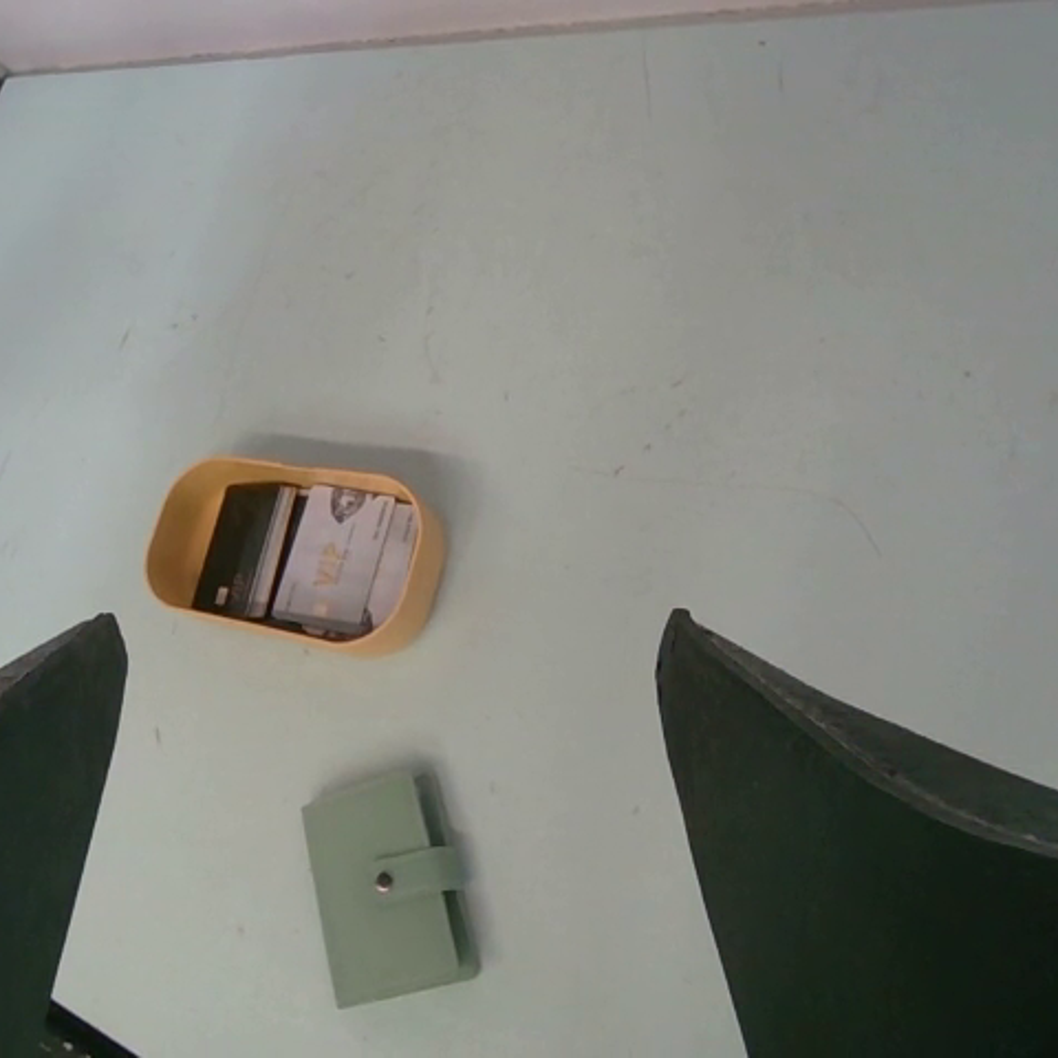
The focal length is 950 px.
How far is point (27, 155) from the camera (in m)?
0.893
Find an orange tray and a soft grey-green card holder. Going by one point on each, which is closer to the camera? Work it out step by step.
Orange tray: pixel (186, 523), depth ≈ 62.1 cm
Soft grey-green card holder: pixel (386, 865), depth ≈ 48.8 cm
Comparison: 48.8 < 62.1
Closer to the camera: soft grey-green card holder
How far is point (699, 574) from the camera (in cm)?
49.1
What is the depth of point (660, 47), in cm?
61.4
